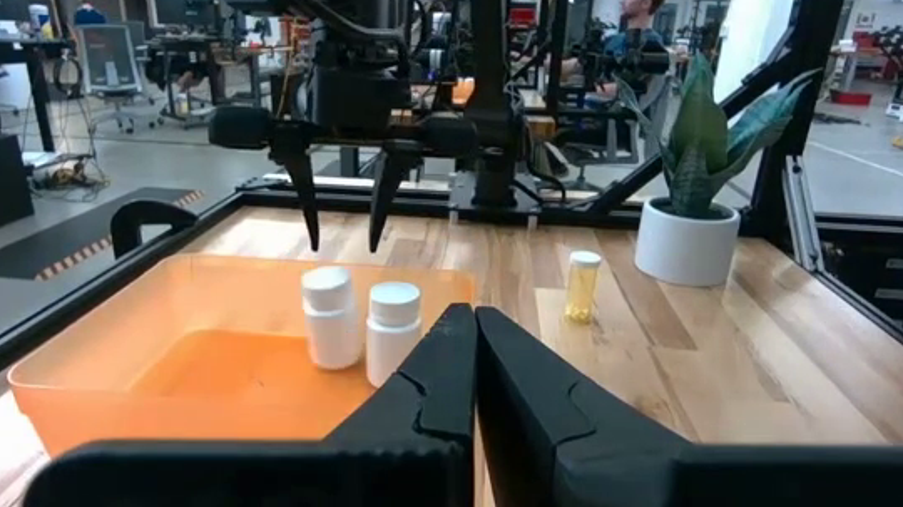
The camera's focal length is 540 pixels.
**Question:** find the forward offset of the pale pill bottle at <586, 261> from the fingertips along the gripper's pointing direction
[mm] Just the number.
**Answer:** 357

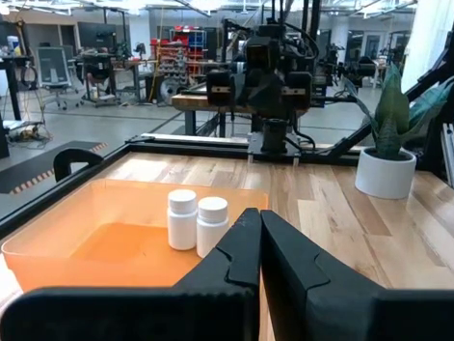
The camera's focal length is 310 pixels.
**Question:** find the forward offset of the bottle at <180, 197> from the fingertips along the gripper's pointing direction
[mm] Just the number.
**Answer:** 266

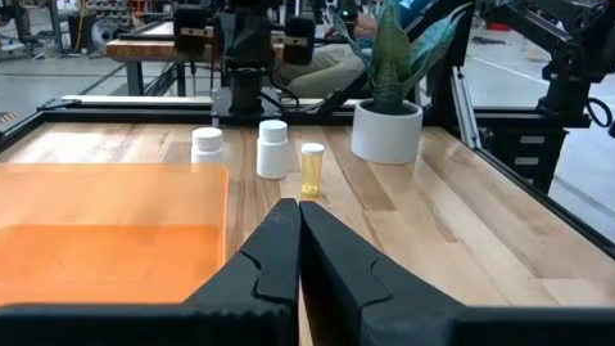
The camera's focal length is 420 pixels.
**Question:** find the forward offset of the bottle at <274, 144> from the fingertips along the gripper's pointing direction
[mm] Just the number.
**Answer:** 418

